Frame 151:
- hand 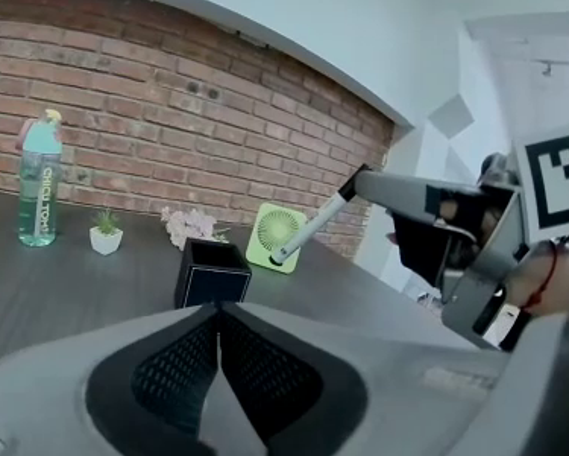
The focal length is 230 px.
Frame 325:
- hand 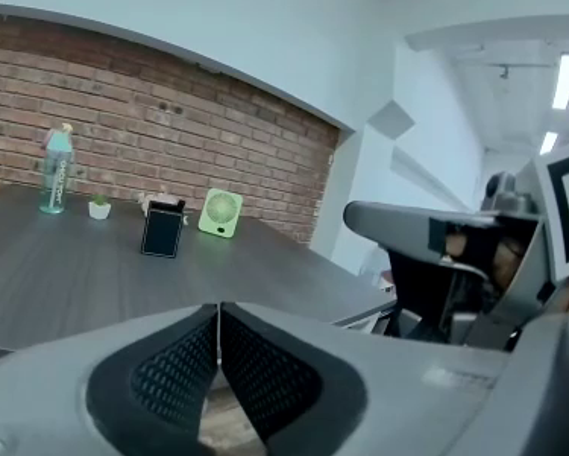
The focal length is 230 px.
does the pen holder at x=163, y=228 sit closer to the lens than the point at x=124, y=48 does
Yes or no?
yes
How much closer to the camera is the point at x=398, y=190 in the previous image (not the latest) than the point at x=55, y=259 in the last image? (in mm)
143
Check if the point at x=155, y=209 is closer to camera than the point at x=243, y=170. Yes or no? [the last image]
yes
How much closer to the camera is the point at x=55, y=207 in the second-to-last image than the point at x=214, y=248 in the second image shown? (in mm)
372
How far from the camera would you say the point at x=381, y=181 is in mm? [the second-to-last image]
186
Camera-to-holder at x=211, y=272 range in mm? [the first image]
299
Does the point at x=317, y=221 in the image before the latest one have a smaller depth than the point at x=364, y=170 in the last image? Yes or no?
yes
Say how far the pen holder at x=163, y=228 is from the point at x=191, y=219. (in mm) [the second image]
418
